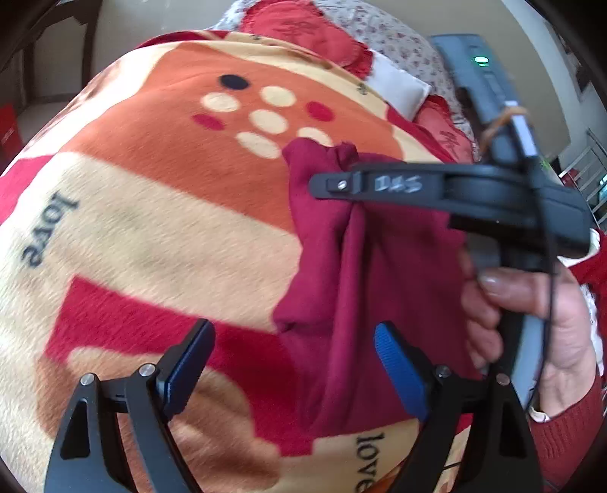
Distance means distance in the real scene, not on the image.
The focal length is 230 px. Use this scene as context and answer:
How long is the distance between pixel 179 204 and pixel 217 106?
5.01 inches

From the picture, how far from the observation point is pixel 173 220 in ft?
0.44

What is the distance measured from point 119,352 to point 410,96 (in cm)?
95.9

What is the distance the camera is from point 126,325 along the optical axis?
99 millimetres

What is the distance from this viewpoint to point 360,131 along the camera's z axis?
9.55 inches

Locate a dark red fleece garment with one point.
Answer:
(352, 265)

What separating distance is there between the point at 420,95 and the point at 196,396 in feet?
3.34

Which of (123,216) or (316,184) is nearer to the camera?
(123,216)

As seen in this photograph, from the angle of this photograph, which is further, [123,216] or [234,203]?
[234,203]

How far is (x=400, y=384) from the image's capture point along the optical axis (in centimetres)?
7.8

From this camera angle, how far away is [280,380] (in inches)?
5.00

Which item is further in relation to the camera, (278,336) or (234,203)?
(234,203)

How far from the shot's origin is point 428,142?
14.46 inches

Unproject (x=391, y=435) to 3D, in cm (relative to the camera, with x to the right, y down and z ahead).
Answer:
(8.0, 14.3, 13.6)

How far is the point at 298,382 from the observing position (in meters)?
0.13

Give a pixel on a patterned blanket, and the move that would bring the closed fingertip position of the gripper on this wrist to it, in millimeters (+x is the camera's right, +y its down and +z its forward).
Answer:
(170,212), offset (-80, -66, 6)

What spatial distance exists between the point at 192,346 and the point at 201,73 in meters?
0.28

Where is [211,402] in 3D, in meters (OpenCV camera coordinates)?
(-0.044, 0.078, 0.103)

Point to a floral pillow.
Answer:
(379, 41)

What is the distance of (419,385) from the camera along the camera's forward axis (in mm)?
65
